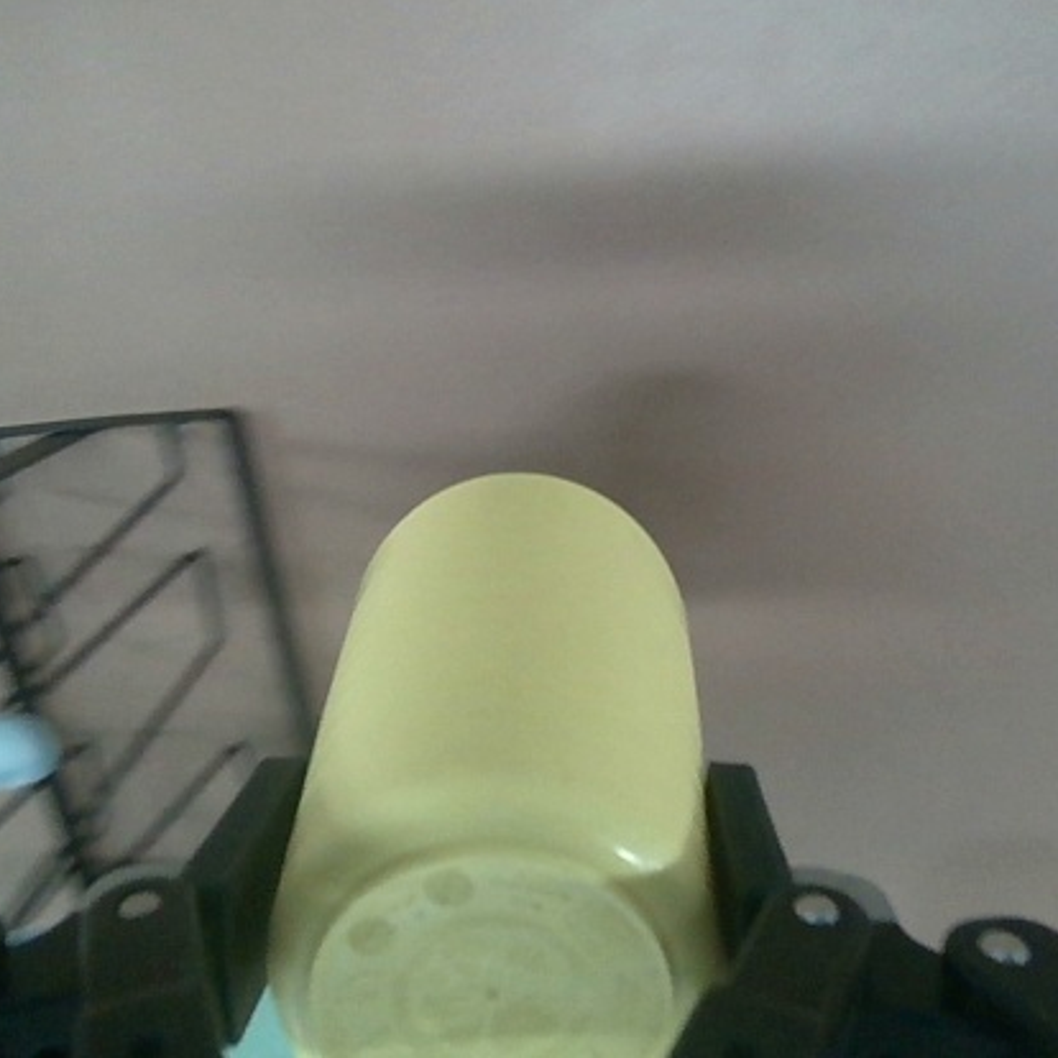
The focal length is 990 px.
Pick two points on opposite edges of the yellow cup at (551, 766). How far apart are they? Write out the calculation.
Actual size ≈ 5.5 cm
Opposite edges: (313, 766), (701, 766)
Apparent size = 701 - 313 = 388 px
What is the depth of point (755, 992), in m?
0.095
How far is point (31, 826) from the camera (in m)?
0.450
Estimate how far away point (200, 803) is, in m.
0.434
